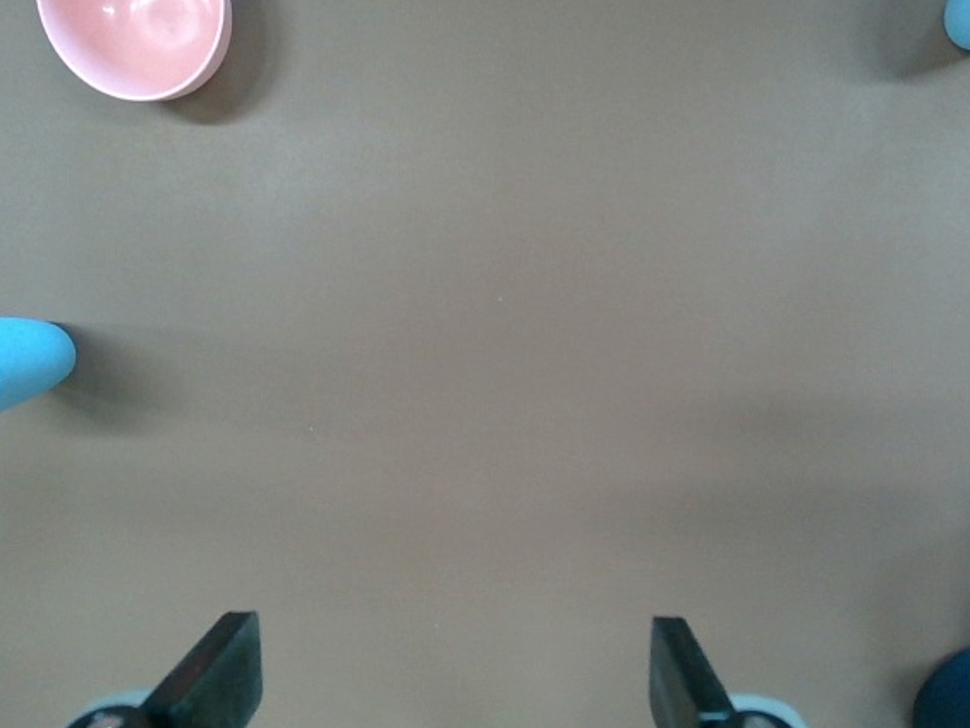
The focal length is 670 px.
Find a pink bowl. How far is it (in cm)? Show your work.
Position in the image: (141, 36)
Endpoints: (48, 38), (229, 38)
Apparent size = 229 - 48 = 181 px
Physical size: about 13.0 cm
Distance from the camera = focal length * physical size / apparent size = 670 * 13.0 / 181 = 48.1 cm
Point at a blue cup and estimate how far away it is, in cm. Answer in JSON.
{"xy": [7, 357], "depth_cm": 49.4}
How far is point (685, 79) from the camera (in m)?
0.52
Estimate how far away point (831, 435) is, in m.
0.57
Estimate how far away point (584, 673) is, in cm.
63.5
